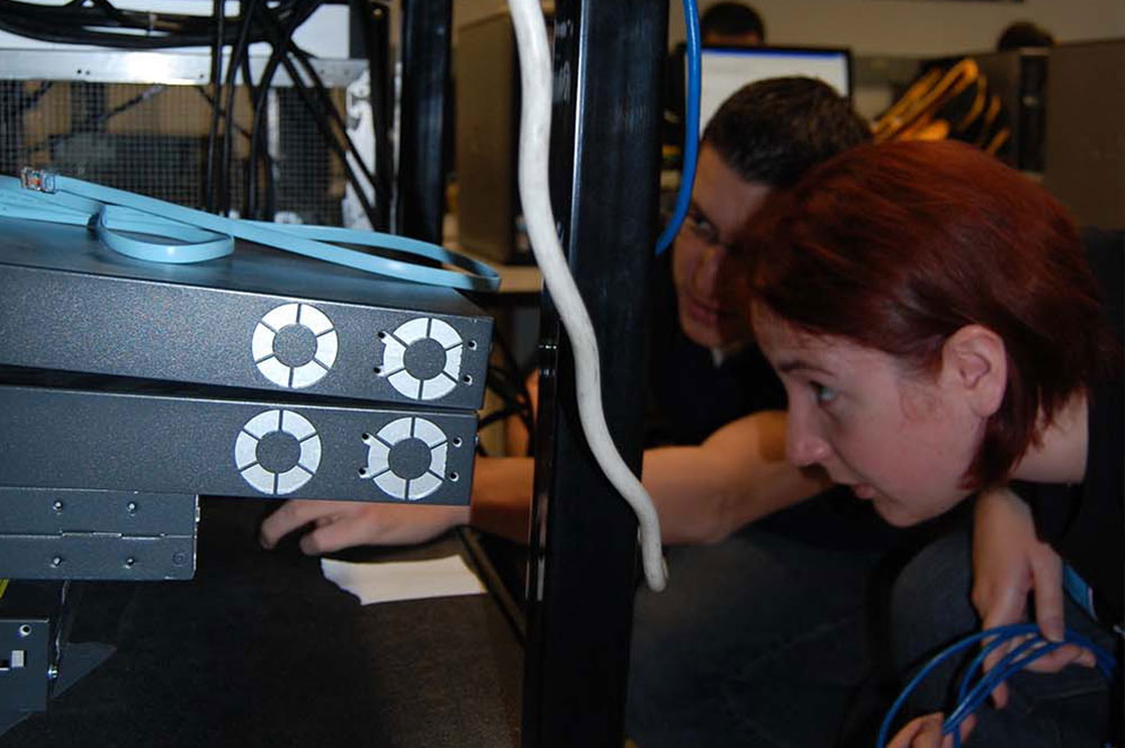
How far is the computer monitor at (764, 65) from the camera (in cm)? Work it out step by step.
Edges: (701, 88), (851, 88)
Actual size ≈ 30.5 cm
Apparent size = 851 - 701 = 150 px
Focal length ≈ 1140 px
Distance = focal length · actual size / apparent size = 1140 · 30.5 / 150 = 231.8 cm
